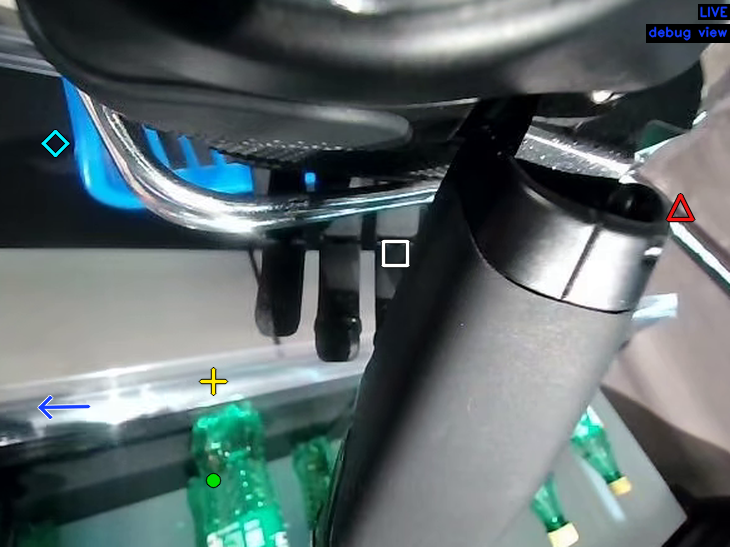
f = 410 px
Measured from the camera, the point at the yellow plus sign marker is 0.31 metres away.
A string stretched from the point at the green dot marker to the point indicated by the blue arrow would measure 0.12 metres.
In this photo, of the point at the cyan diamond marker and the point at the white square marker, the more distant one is the point at the cyan diamond marker.
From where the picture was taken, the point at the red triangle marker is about 0.78 metres away.
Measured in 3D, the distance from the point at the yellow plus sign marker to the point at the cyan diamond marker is 0.27 metres.
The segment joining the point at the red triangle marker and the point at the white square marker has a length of 0.88 metres.
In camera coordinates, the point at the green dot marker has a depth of 0.29 metres.
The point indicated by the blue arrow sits 0.25 metres from the camera.
